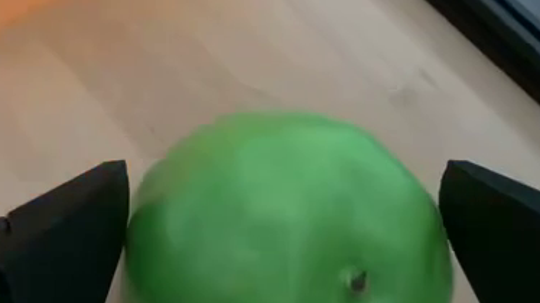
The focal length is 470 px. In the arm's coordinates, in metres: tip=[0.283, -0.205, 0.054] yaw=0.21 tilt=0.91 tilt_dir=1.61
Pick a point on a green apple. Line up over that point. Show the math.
Green apple: at (288, 254)
Where the gripper would land: (282, 177)
Gap right in the picture ≈ -0.007 m
Gap up in the picture ≈ -0.022 m
Picture right, in the arm's axes = (cos(yaw), sin(yaw)) = (cos(0.21), sin(0.21)) = (0.978, 0.208)
Picture up, in the arm's axes = (-sin(yaw), cos(yaw)) = (-0.208, 0.978)
Move = gap right × picture right + gap up × picture up = -0.007 × (0.978, 0.208) + (-0.022) × (-0.208, 0.978) = (-0.002, -0.023) m
New position = tip + move = (0.283, -0.205) + (-0.002, -0.023) = (0.281, -0.228) m
Distance to move = √((-0.002)² + (-0.023)²) = 0.023 m
Already lined up (within 0.02 m)? 0.023 ≥ 0.02, so no
